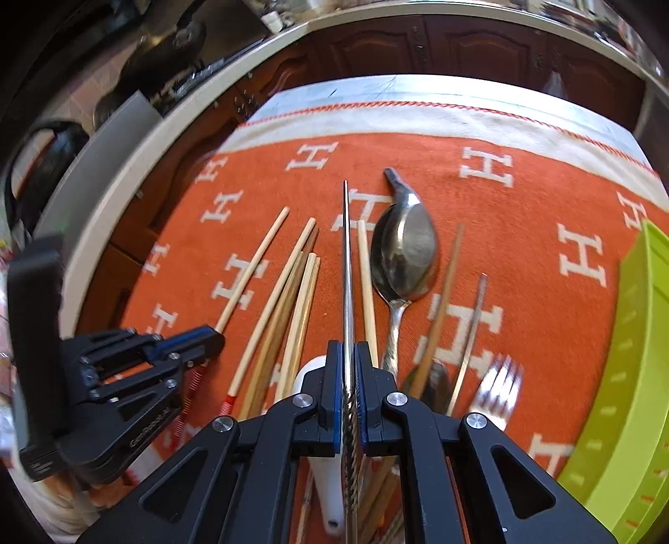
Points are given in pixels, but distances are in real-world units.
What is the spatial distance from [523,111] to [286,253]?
12.72 inches

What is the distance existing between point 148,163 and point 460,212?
1.440ft

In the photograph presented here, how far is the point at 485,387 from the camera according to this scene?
11.1 centimetres

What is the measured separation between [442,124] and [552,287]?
0.194 metres

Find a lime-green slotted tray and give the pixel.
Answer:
[636,335]

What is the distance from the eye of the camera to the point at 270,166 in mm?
260

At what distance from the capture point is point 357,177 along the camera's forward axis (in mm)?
211

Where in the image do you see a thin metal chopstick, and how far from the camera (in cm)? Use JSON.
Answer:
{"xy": [347, 251], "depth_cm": 16.9}

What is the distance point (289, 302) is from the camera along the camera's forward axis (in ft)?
0.577

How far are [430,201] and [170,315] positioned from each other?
26.4 centimetres

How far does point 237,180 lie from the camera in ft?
0.885

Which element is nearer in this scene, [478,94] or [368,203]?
[368,203]

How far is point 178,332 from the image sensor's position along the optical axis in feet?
0.670

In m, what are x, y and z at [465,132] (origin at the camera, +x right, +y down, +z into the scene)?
(0.120, -0.154, 0.202)

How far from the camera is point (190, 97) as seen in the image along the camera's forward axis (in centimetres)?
30.9

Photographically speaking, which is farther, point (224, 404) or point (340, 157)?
point (340, 157)

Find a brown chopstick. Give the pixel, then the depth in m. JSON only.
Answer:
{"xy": [445, 293], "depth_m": 0.150}

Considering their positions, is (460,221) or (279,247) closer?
(460,221)

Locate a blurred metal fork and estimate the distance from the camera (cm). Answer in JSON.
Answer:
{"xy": [500, 385], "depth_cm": 11.0}

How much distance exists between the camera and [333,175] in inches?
8.71

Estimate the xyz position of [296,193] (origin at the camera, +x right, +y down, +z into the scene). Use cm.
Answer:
(-4.6, -8.7, 22.6)
